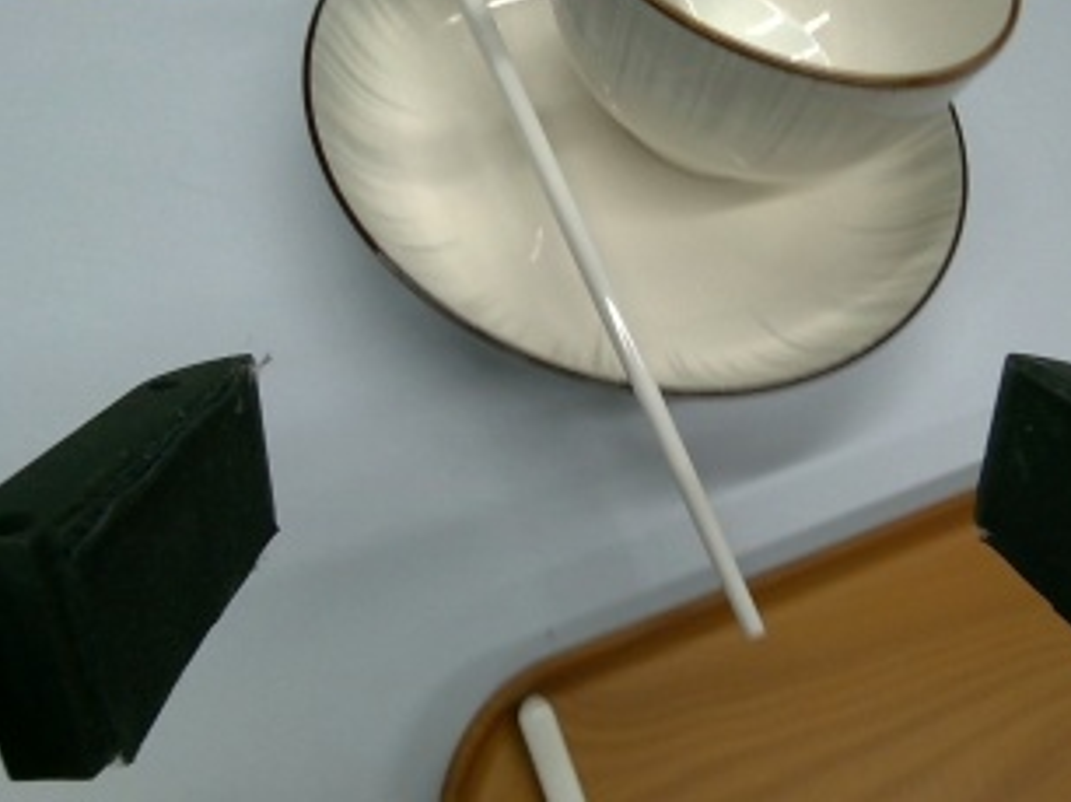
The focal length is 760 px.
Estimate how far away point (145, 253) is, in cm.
19.3
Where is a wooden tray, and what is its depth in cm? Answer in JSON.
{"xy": [967, 698], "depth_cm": 17.8}
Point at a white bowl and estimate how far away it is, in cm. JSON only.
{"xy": [775, 68], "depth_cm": 15.4}
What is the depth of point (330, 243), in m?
0.20
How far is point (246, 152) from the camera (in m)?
0.21
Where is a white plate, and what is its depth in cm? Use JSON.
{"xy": [439, 187], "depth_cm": 20.6}
